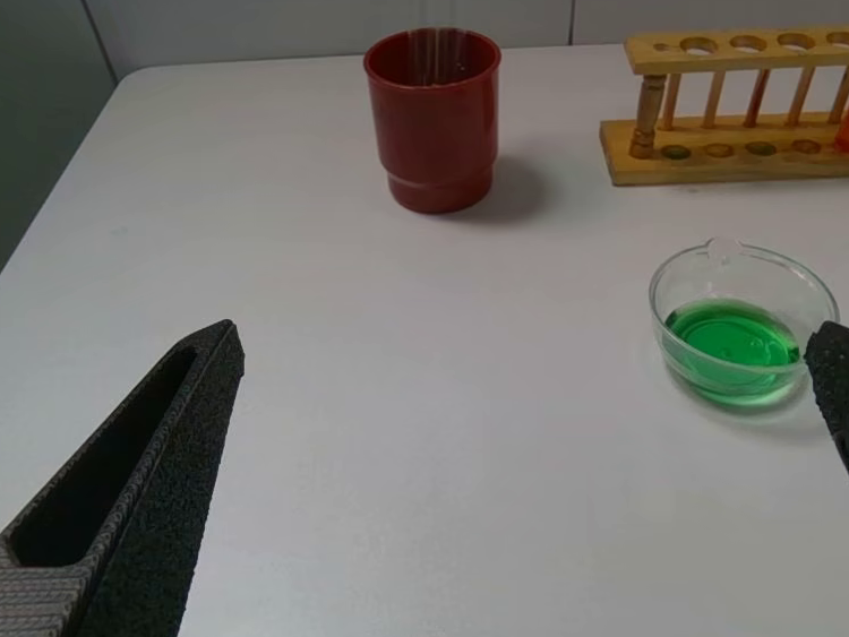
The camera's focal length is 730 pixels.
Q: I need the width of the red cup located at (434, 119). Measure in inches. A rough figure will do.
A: 3in wide.
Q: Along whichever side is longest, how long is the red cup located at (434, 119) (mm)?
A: Around 116mm, longest side.
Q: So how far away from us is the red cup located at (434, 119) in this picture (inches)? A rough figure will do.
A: Its depth is about 17in.
